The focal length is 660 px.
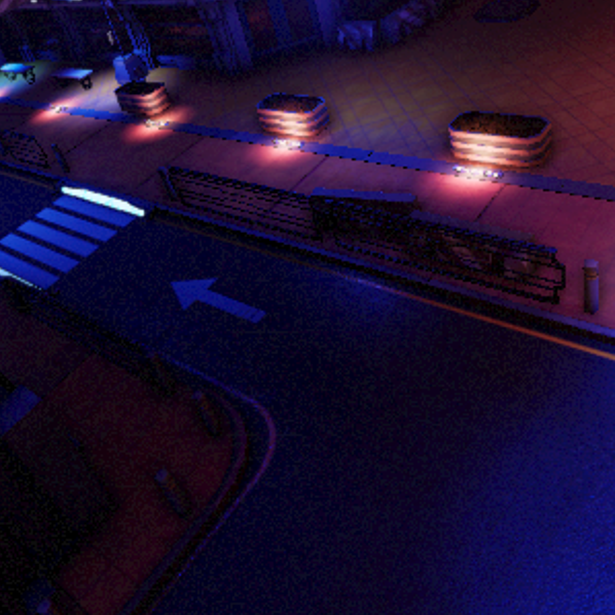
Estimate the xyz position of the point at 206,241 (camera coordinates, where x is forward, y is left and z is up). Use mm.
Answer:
(16594, 2622, 1742)

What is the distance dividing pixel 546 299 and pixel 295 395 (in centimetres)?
484

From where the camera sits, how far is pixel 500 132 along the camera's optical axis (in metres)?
15.3

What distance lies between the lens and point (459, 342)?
487 inches

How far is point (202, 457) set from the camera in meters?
11.5

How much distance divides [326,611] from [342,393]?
3.67m

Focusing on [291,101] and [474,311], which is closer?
[474,311]

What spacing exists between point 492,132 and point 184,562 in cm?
1127

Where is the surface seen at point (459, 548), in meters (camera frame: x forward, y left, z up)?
(9.74, -2.03, -3.22)

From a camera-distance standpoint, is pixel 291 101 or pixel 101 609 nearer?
pixel 101 609

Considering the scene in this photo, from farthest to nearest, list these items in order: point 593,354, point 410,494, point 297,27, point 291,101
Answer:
1. point 297,27
2. point 291,101
3. point 593,354
4. point 410,494

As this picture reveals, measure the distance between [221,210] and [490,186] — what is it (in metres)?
6.75

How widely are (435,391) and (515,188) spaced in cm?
582

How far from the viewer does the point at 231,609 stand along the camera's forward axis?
977cm

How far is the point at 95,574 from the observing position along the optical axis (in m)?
10.4

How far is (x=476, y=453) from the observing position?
10710 mm

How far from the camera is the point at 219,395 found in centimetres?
1244

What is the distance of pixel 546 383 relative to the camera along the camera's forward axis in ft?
37.2

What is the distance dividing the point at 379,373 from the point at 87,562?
5.73m

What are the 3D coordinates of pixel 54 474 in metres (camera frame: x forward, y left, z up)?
(9.99, 3.84, -2.45)

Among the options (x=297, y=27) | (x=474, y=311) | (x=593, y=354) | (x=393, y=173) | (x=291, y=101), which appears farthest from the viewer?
(x=297, y=27)

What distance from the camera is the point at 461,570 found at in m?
9.52

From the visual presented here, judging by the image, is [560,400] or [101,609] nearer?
[101,609]
